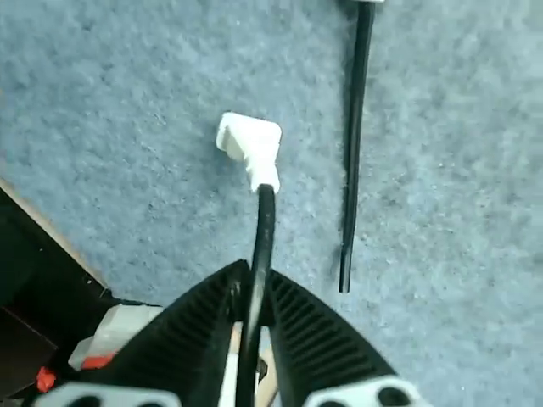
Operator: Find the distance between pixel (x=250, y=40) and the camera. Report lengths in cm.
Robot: It's roughly 14.3 cm from the lens.
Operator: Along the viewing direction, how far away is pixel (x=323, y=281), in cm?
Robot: I'd say 19.6 cm.
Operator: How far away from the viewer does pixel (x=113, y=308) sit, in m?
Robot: 0.211 m, roughly.
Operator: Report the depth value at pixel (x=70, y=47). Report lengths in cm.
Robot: 14.6 cm.
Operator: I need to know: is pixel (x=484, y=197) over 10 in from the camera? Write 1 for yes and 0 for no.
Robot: 0
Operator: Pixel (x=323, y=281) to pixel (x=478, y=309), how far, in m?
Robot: They're about 0.082 m apart.
